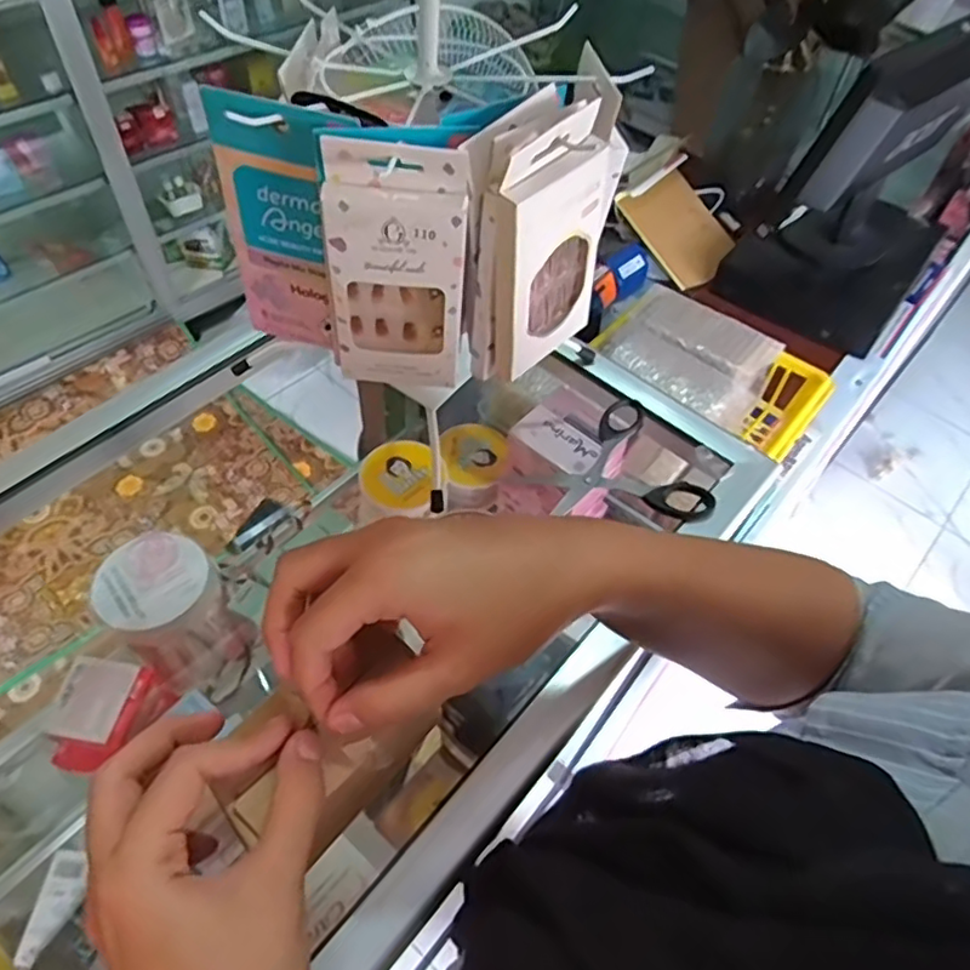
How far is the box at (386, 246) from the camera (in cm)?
36.7
